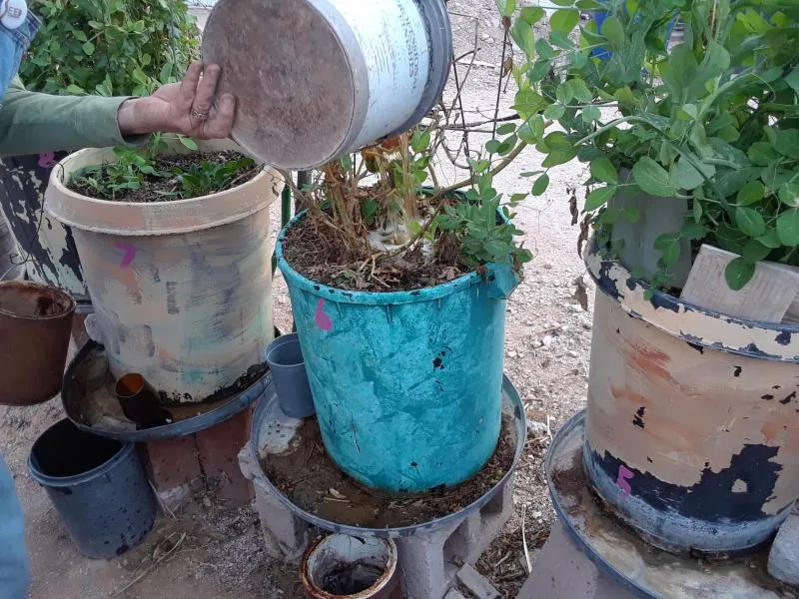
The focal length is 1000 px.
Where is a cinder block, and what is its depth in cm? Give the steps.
Location: (277, 518)
Endpoints: (240, 452), (300, 560)
Apparent size = √((300 - 240)² + (560 - 452)²) = 124 px
Real size ≈ 22.1 cm
Distance from the camera = focal length · real size / apparent size = 1000 · 22.1 / 124 = 178.2 cm
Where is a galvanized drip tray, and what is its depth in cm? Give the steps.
Location: (361, 504)
Endpoints: (265, 474), (506, 482)
Apparent size = √((506 - 265)² + (482 - 474)²) = 241 px
Real size ≈ 40.2 cm
Distance from the camera = focal length · real size / apparent size = 1000 · 40.2 / 241 = 166.8 cm
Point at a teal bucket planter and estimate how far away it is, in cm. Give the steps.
Location: (405, 374)
Endpoints: (296, 219), (475, 472)
Apparent size = √((475 - 296)² + (472 - 219)²) = 310 px
Real size ≈ 47.4 cm
Distance from the camera = focal length · real size / apparent size = 1000 · 47.4 / 310 = 152.9 cm
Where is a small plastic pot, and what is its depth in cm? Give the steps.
Location: (291, 376)
Endpoints: (281, 336), (301, 417)
Apparent size = √((301 - 281)² + (417 - 336)²) = 83 px
Real size ≈ 14.8 cm
Distance from the camera = focal length · real size / apparent size = 1000 · 14.8 / 83 = 178.3 cm
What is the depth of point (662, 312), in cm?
126.5
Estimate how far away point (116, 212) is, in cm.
168.2
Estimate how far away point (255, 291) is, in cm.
188.3
